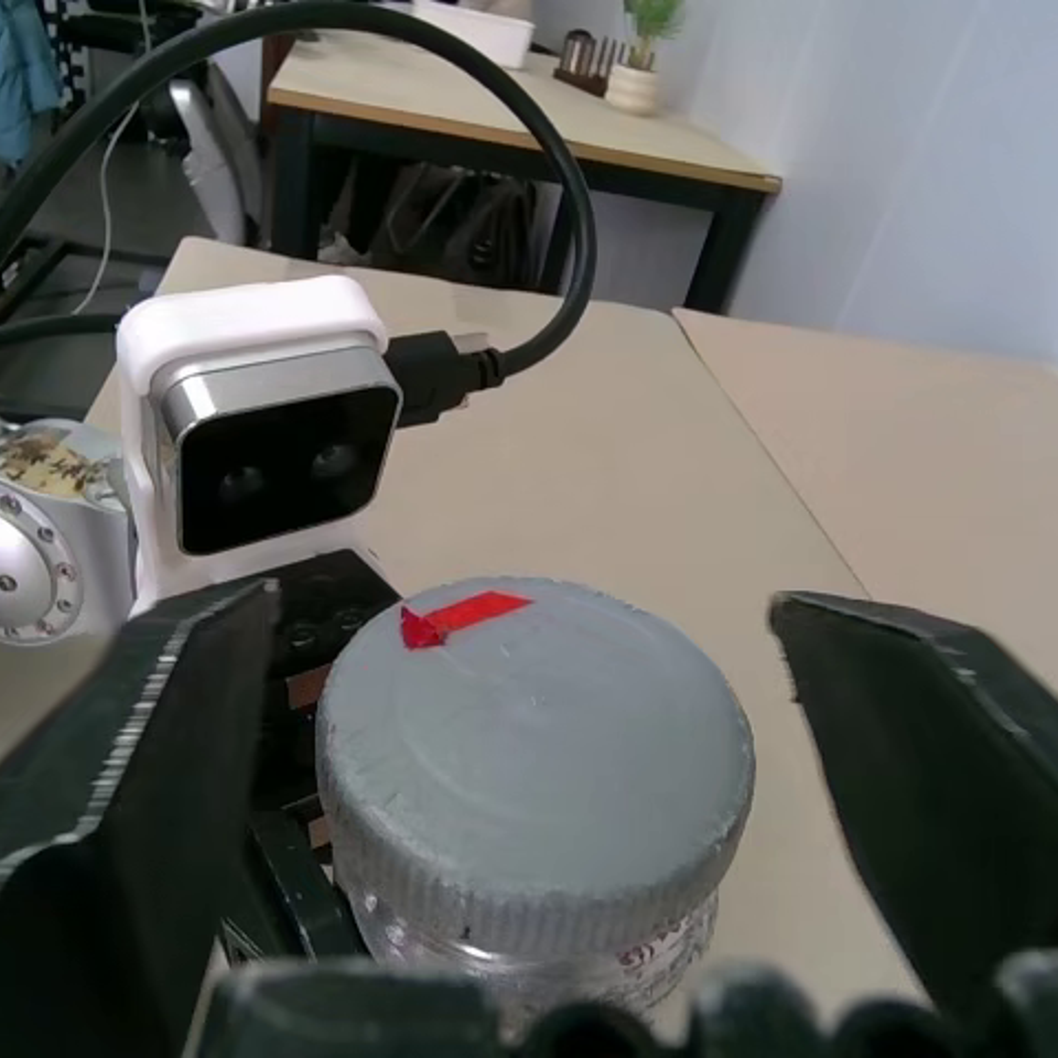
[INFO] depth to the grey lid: 10 centimeters
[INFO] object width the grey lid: 5 centimeters
